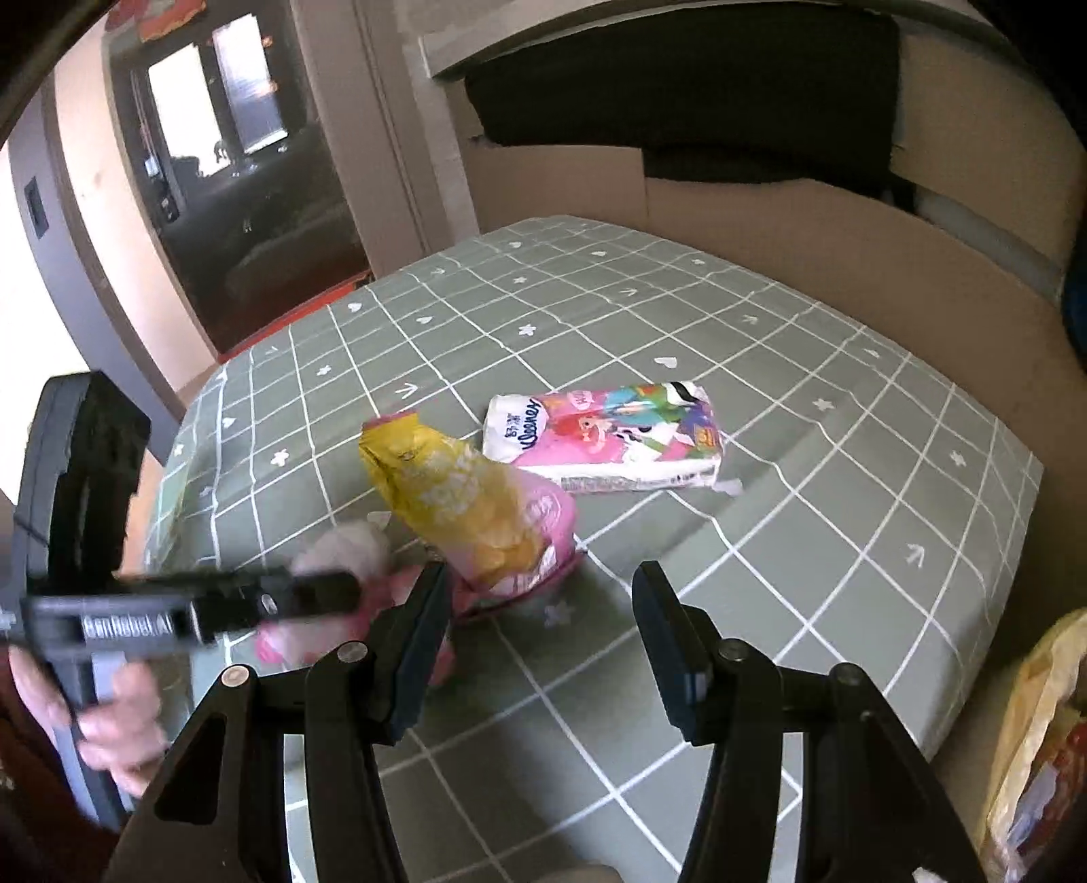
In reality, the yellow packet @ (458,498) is 0.041 metres wide.
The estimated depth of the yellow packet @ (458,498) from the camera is 0.158 metres.
